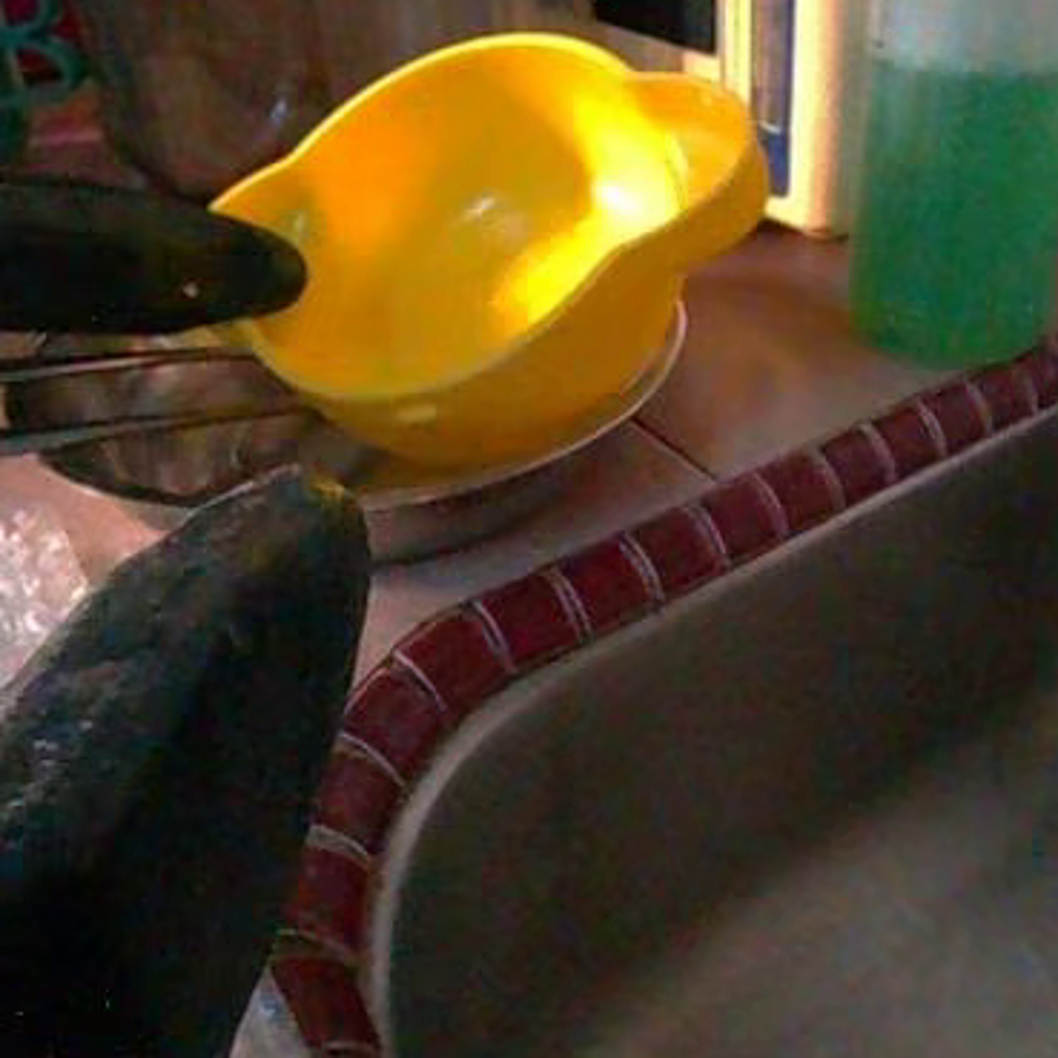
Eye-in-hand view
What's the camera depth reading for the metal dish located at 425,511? 25.0 cm
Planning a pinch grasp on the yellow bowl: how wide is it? 11.4 cm
